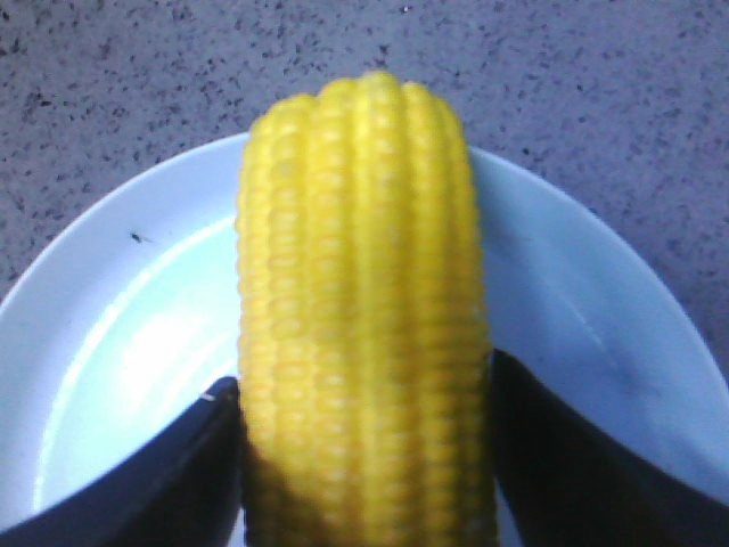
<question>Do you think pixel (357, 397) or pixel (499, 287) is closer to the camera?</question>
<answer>pixel (357, 397)</answer>
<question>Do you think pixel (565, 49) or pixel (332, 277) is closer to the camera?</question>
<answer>pixel (332, 277)</answer>
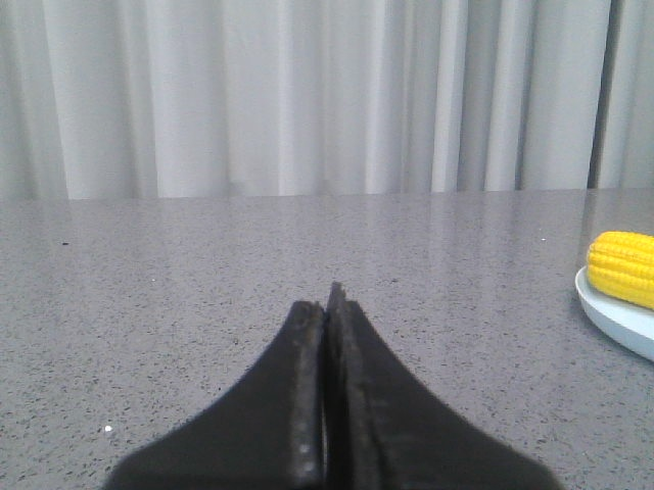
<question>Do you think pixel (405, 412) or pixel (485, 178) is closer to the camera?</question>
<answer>pixel (405, 412)</answer>
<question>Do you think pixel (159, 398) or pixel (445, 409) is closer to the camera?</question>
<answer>pixel (445, 409)</answer>
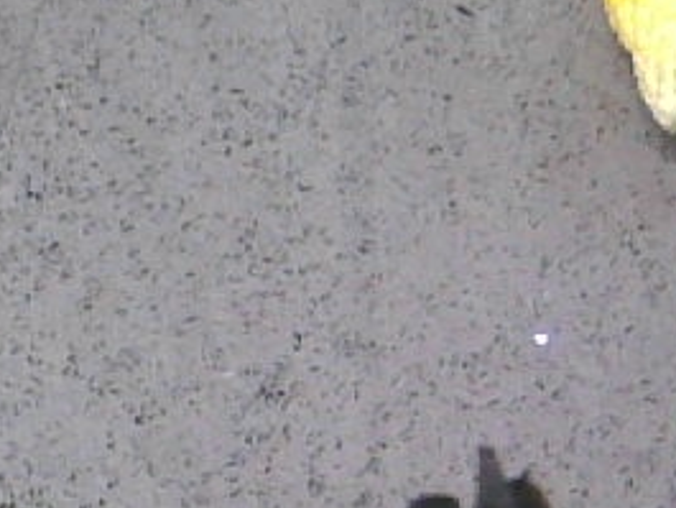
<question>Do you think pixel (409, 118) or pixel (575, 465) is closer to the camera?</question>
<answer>pixel (575, 465)</answer>
